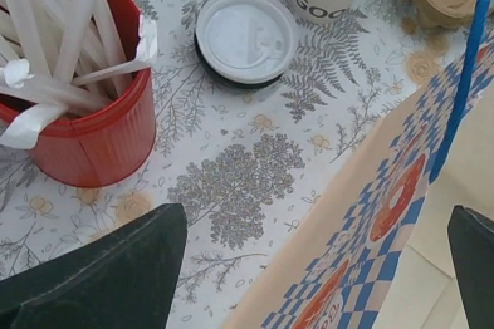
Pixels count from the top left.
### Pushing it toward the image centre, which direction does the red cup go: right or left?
right

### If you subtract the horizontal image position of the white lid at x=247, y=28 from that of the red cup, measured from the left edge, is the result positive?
no

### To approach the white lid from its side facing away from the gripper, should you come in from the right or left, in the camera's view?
left

